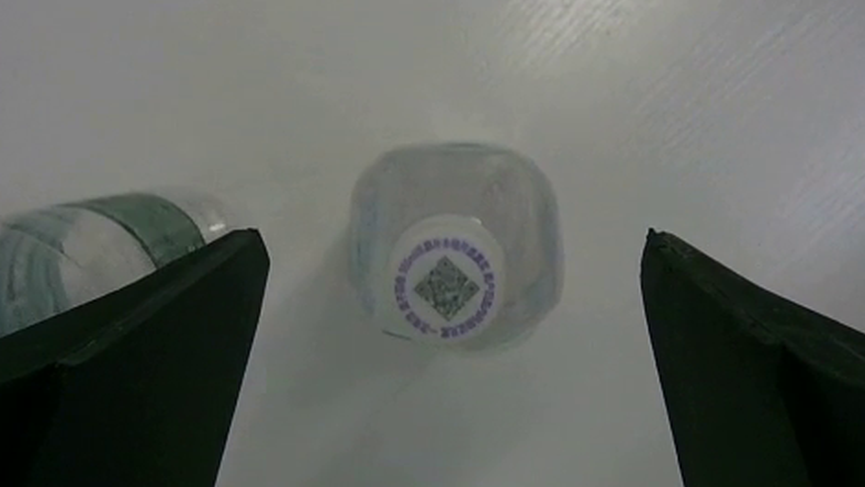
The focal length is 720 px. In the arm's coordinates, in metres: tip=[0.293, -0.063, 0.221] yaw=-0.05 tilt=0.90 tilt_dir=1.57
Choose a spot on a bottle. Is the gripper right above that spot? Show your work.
Bottle: pixel (454, 221)
Going straight down, the gripper lands at: (457, 237)
Offset right in the image ≈ -0.001 m
Offset up in the image ≈ 0.004 m
Image right, in the arm's axes = (cos(yaw), sin(yaw)) = (cos(-0.05), sin(-0.05)) = (0.999, -0.050)
Image up, in the arm's axes = (-sin(yaw), cos(yaw)) = (0.050, 0.999)
Move = offset right × image right + offset up × image up = -0.001 × (0.999, -0.050) + 0.004 × (0.050, 0.999) = (-0.001, 0.004) m
New position = tip + move = (0.293, -0.063) + (-0.001, 0.004) = (0.292, -0.059) m
Length of the move = √((-0.001)² + 0.004²) = 0.004 m
Lined up (within 0.02 m)? 0.004 < 0.02, so yes
